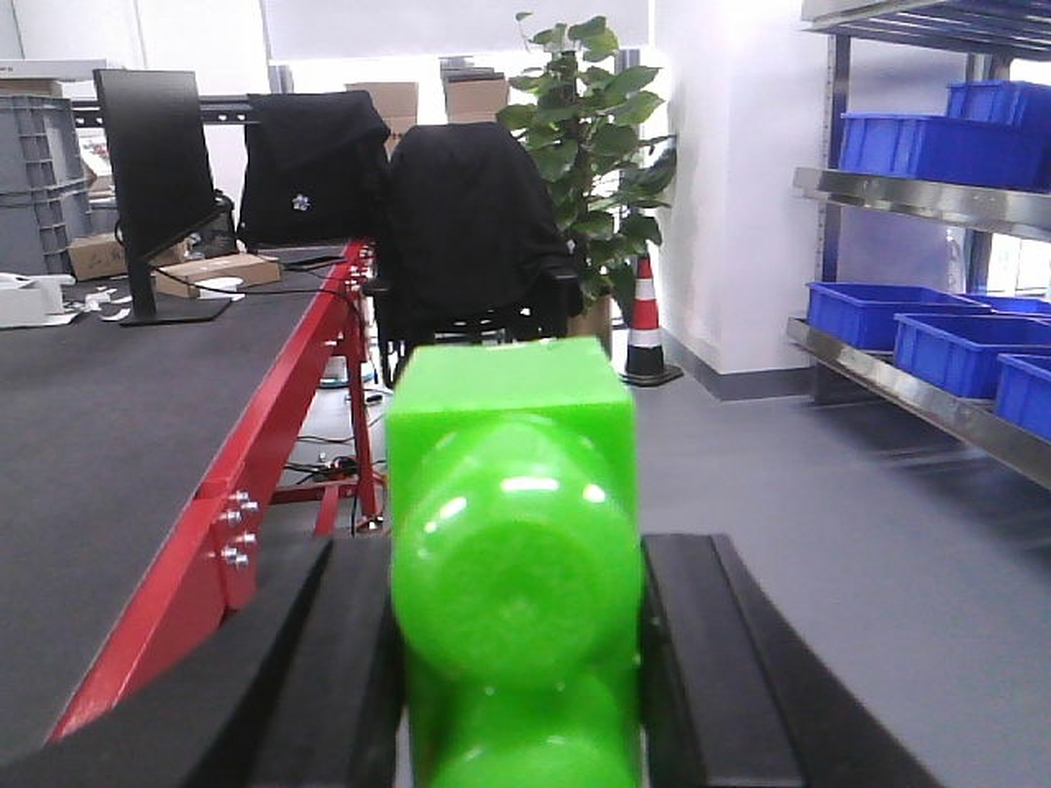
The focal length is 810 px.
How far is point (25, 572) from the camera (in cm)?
74.0
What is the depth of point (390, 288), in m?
2.48
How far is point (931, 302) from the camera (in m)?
2.77
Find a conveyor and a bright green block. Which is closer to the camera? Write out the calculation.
Conveyor: pixel (99, 412), depth ≈ 113.4 cm
Bright green block: pixel (513, 476), depth ≈ 9.1 cm
Comparison: 9.1 < 113.4
Closer to the camera: bright green block
